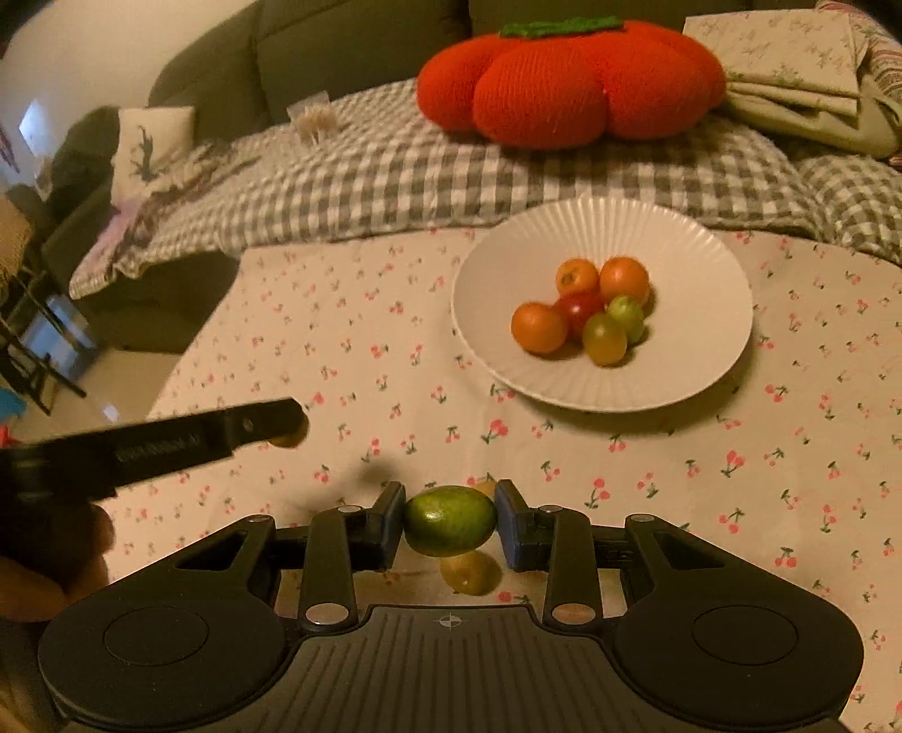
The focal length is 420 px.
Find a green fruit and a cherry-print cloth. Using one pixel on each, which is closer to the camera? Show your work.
Green fruit: pixel (446, 520), depth ≈ 11.5 cm
Cherry-print cloth: pixel (781, 464), depth ≈ 19.8 cm
Compare the depths: 11.5 < 19.8
Closer to the camera: green fruit
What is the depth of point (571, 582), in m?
0.066
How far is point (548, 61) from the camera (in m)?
0.296
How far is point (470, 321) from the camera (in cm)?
28.4
